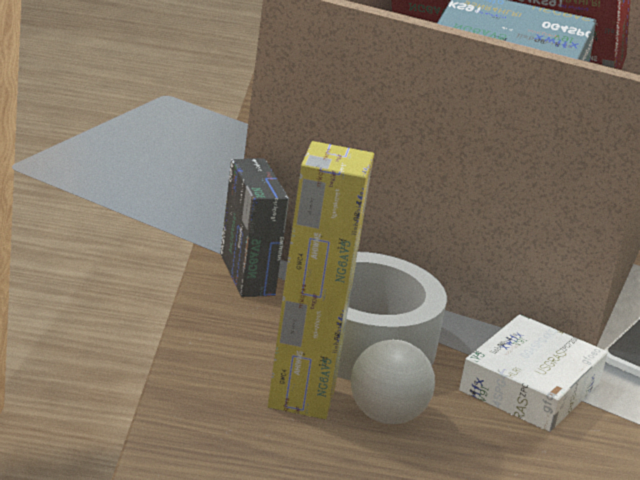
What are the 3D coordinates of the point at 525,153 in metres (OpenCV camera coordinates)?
(0.149, -0.063, 1.077)

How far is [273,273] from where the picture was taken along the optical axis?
44.34 inches

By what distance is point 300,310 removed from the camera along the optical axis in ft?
3.168

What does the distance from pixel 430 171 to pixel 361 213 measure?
0.594 feet

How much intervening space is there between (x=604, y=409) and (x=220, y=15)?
2.704m

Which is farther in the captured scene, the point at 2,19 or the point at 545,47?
the point at 2,19

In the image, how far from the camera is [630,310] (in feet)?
3.916

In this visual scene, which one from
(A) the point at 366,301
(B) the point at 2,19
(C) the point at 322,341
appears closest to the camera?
(C) the point at 322,341

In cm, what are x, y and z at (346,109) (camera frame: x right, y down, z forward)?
(2.0, -9.8, 111.6)

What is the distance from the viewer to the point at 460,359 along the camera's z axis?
1093mm

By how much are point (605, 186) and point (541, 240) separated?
6.6 centimetres

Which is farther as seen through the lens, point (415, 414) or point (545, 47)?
point (545, 47)

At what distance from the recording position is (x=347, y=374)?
104.5cm

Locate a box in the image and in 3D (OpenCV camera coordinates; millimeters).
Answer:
(253, 227), at (-49, -9, 1101)

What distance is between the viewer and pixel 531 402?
1.022 m

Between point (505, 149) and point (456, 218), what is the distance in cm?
7.0

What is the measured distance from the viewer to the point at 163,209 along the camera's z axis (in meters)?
1.241

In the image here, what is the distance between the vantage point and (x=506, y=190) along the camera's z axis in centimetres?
109.4
